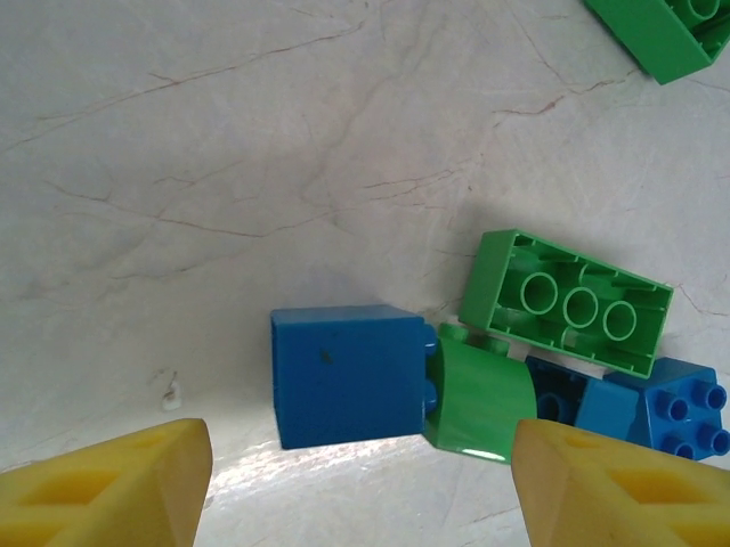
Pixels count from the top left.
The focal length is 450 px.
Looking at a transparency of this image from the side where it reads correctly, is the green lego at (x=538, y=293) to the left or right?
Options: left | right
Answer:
right
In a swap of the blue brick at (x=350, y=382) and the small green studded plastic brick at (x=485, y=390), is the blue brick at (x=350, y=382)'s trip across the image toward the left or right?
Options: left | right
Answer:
right
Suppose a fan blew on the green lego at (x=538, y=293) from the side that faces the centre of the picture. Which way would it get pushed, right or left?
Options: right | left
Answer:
right
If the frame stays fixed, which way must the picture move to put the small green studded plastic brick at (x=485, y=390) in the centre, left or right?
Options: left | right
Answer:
left
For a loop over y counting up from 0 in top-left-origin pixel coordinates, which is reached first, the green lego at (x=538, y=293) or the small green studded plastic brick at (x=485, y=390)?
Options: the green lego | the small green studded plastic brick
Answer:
the green lego
